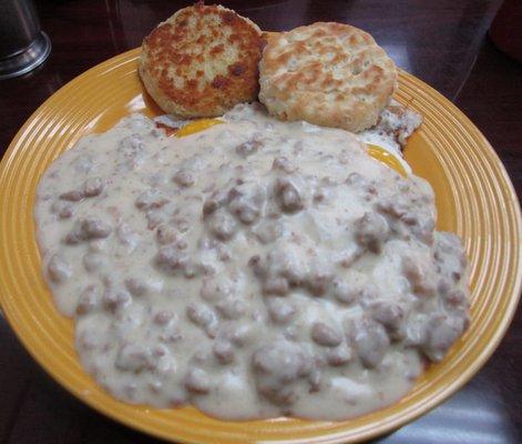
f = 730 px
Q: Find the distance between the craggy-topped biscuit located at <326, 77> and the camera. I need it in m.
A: 0.424
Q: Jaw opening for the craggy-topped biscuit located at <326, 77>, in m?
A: 0.080
